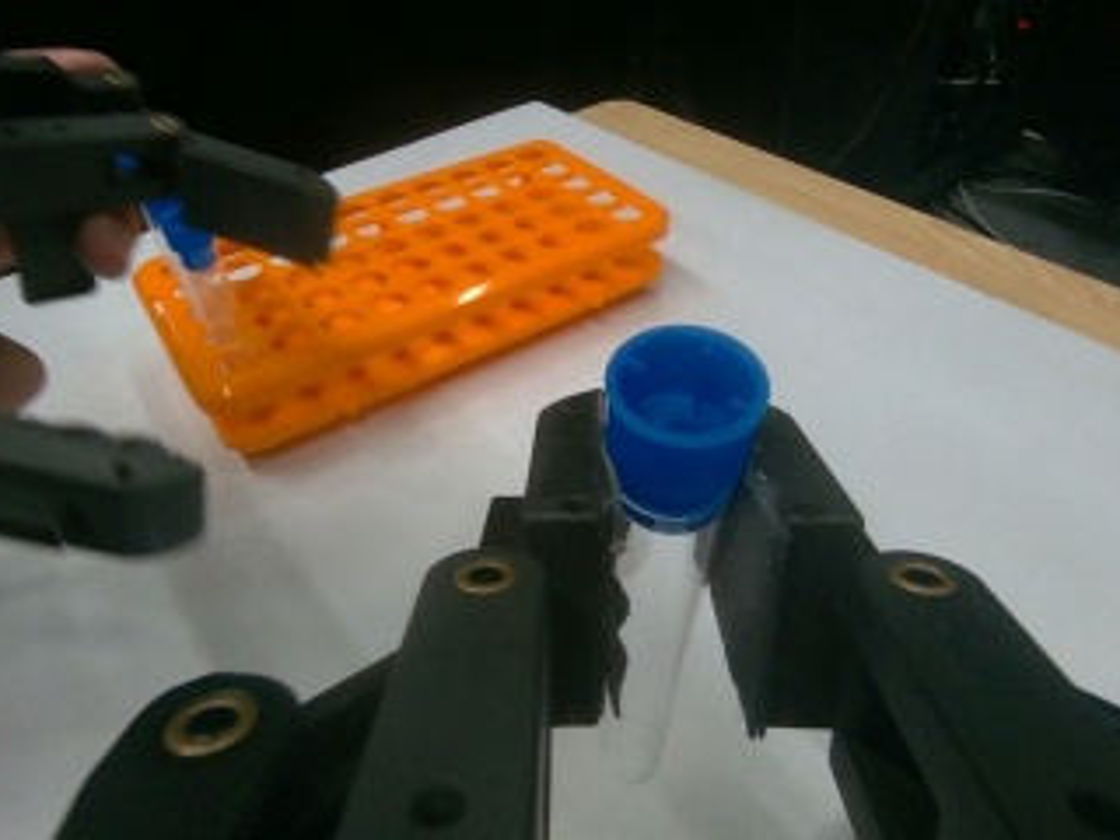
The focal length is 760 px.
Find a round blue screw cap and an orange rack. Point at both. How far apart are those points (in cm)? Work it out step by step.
Round blue screw cap: pixel (684, 376), depth ≈ 8.2 cm
Orange rack: pixel (495, 246), depth ≈ 37.1 cm
Difference in the image plane ≈ 9.6 cm
Depth difference = 37.1 − 8.2 = 28.9 cm
Distance = √(difference in the image plane² + depth difference²) = √(9.6² + 28.9²) = 30.5 cm
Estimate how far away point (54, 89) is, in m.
0.19
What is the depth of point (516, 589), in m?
0.07
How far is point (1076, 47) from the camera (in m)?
1.71
